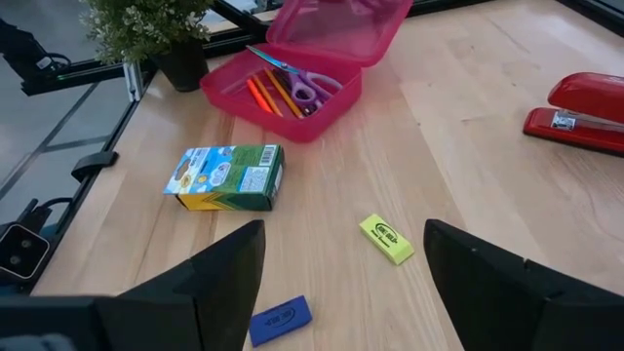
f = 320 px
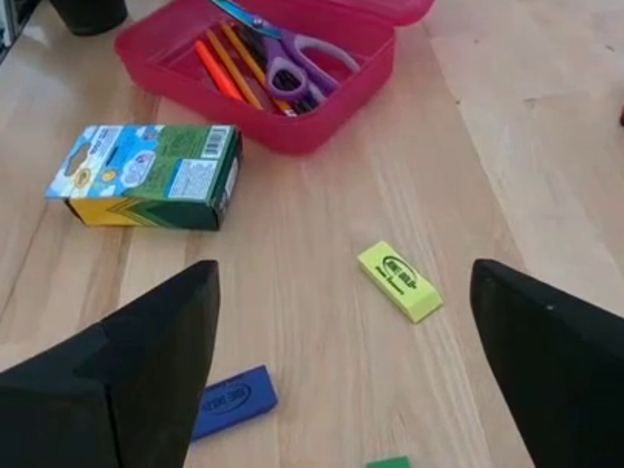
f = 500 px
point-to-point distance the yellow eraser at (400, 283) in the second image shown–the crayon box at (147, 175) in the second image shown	17.2 cm
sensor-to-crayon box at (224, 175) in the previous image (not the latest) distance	33.0 cm
